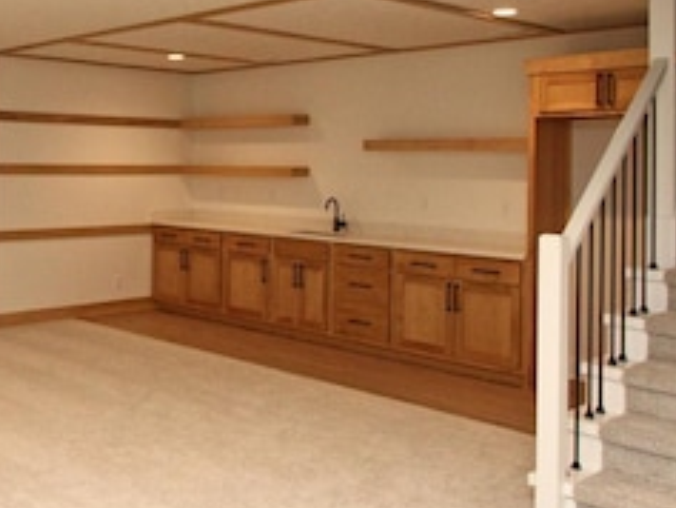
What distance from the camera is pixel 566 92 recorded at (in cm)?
603

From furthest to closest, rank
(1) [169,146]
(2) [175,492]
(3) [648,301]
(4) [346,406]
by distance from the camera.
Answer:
(1) [169,146], (4) [346,406], (3) [648,301], (2) [175,492]

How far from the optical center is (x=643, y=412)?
4.30 meters

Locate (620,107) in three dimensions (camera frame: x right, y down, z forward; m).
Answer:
(1.60, -0.90, 5.81)

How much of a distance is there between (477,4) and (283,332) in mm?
3331

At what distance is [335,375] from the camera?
6.38 metres

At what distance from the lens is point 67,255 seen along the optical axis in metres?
7.97

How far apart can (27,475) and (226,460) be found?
0.99m

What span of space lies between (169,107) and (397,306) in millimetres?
3463

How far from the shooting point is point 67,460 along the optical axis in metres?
4.19

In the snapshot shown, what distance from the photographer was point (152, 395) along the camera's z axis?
18.0 feet

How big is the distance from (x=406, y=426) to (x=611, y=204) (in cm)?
161

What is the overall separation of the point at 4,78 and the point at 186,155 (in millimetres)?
2349

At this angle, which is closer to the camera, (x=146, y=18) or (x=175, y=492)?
(x=175, y=492)

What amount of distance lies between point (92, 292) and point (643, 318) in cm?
521

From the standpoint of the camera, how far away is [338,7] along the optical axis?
5.43m

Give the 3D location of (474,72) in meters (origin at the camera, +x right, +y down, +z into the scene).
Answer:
(0.99, -1.41, 7.16)

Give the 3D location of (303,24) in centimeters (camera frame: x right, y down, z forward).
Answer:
(-25, -156, 601)

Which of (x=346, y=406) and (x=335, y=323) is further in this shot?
(x=335, y=323)

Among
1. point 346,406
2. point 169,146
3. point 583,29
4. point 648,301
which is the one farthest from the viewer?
point 169,146

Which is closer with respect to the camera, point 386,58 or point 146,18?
point 146,18

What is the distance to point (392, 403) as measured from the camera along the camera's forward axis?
5.73m

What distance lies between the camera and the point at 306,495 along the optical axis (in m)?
4.07
